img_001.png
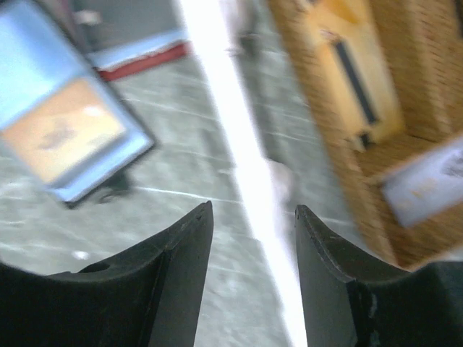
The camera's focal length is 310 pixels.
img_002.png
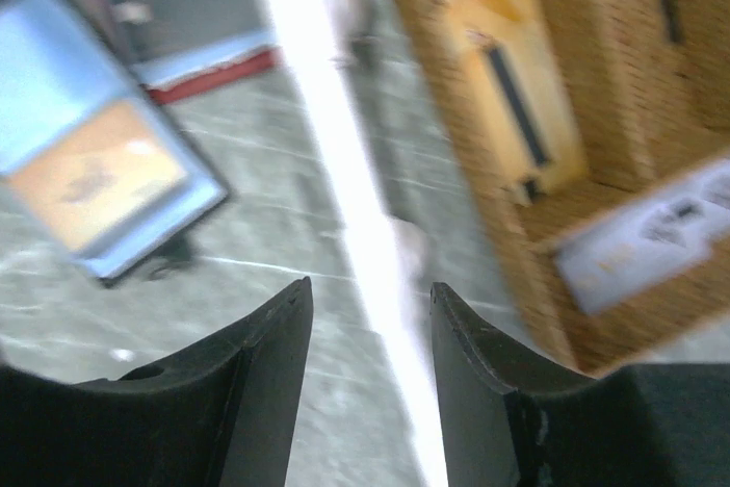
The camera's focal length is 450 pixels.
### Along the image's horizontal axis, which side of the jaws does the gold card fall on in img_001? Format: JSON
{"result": "left"}

